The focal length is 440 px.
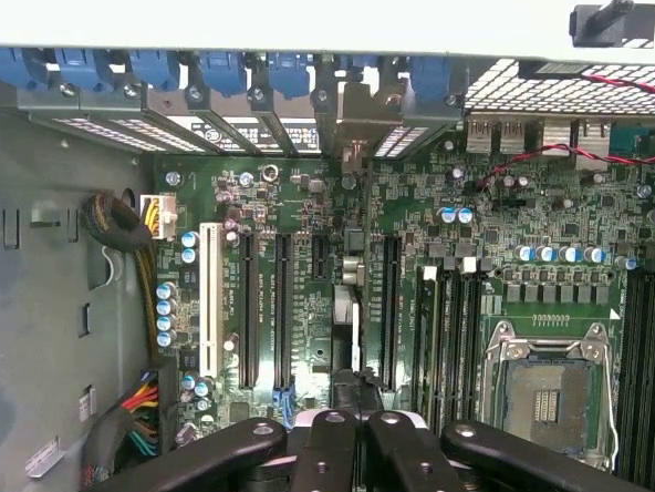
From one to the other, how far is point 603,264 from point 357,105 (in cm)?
19.5

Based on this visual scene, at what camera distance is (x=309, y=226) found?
0.251 metres

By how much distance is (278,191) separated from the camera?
0.250 m

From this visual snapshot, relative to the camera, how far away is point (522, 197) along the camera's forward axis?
24.7 cm

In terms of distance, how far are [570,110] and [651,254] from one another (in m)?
0.108

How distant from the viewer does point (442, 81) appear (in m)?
0.125

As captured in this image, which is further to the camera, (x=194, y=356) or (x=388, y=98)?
(x=194, y=356)

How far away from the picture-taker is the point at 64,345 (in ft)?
0.597

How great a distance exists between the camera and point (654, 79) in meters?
0.133

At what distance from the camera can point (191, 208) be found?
0.250 meters

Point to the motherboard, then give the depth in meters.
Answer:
(314, 188), 0.247 meters

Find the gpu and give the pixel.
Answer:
[352,310]

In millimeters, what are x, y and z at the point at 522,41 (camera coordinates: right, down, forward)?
(44, -46, 97)

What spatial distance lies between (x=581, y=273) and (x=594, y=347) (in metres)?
0.044

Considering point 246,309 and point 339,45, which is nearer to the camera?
point 339,45

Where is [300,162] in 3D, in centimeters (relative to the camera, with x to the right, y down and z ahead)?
(-1.5, -4.8, 24.9)

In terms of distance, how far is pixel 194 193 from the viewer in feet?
0.819

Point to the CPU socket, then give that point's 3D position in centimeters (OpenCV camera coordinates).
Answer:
(546, 388), at (12.9, 8.4, 25.4)

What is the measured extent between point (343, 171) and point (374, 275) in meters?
0.062

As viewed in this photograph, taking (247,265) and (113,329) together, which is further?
(247,265)
